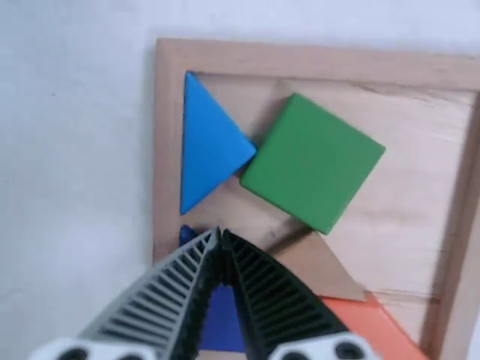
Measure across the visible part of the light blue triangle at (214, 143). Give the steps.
Real span ≈ 2.4 cm
Edges: (182, 143), (254, 145)
Span in the image = sqrt((254 - 182)^2 + (145 - 143)^2) = 72 px
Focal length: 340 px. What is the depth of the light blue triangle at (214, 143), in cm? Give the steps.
Depth = focal length * real span / span in the image = 340 * 2.4 / 72 = 11.3 cm
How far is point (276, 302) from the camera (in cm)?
9.0
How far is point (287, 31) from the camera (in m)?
0.109
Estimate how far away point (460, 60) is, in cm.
10.9
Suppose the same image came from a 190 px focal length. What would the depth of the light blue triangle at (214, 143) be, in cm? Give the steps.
Depth = focal length * real span / span in the image = 190 * 2.4 / 72 = 6.3 cm
